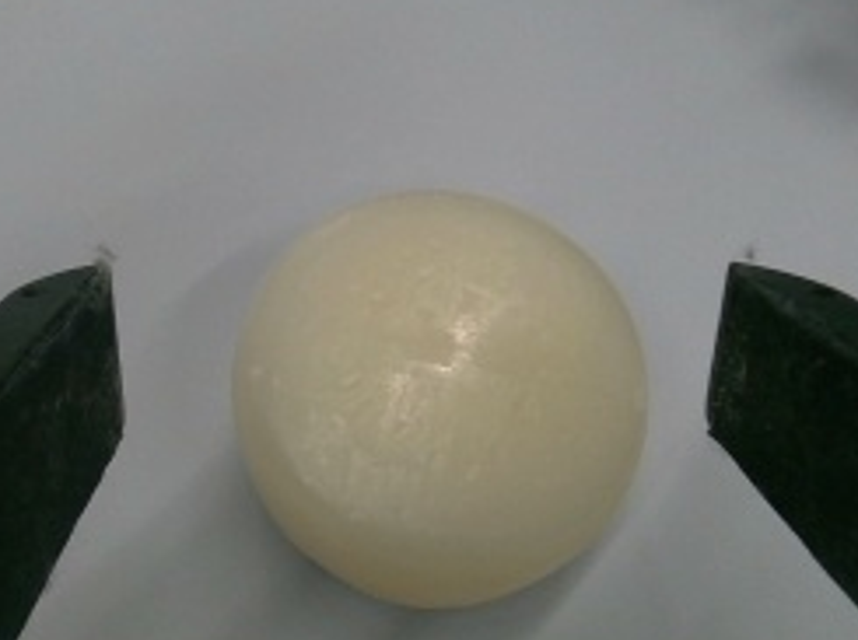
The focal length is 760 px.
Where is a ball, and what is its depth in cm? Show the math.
Location: (443, 400)
Endpoints: (439, 194), (439, 606)
Span in the image = 606 − 194 = 412 px
Physical span ≈ 6.5 cm
Depth = focal length × physical span ÷ span in the image = 760 × 6.5 ÷ 412 = 12.0 cm
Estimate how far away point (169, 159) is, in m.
0.18
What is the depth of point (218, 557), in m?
0.13
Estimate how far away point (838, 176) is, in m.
0.18
